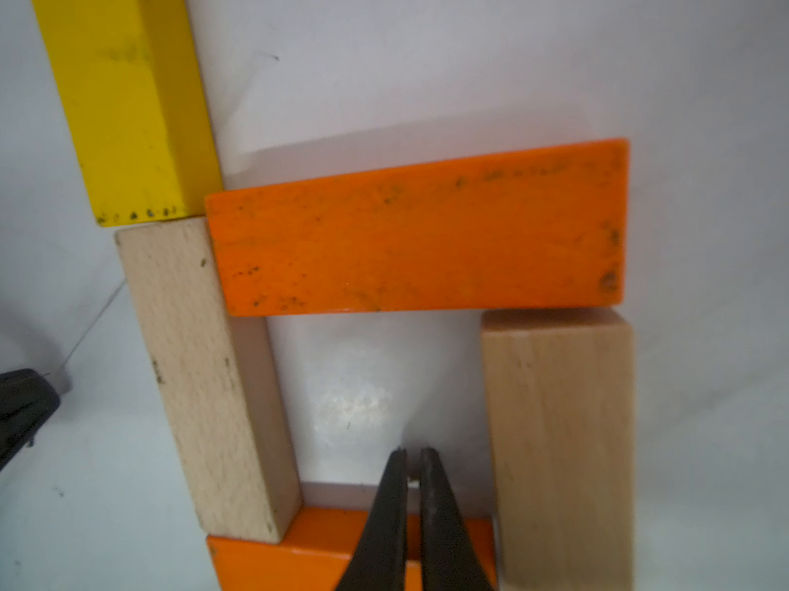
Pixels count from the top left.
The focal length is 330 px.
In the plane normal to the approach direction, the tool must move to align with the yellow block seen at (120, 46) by 2.6 in to the left and 3.9 in up.
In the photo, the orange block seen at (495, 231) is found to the right of the gripper.
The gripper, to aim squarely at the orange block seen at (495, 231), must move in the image up.
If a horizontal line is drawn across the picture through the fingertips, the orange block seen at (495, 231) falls above it.
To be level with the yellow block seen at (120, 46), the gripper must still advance 1.0 in.
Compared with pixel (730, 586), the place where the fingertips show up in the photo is higher.
